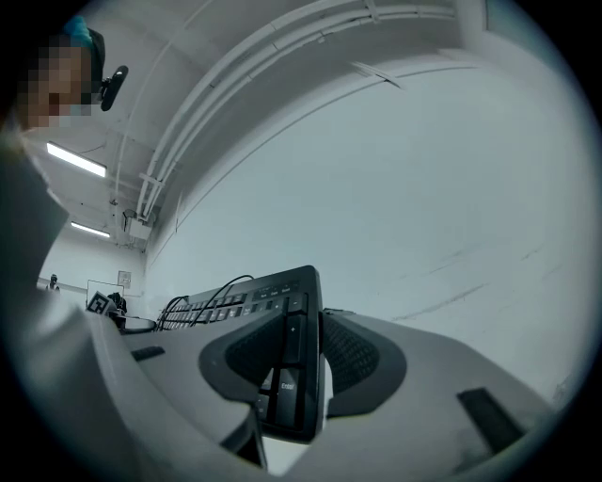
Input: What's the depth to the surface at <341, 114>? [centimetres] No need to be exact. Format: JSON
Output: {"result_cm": 61}
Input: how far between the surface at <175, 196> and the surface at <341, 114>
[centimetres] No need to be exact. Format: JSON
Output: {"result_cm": 292}
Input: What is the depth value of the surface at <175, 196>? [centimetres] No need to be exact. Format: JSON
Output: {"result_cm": 205}
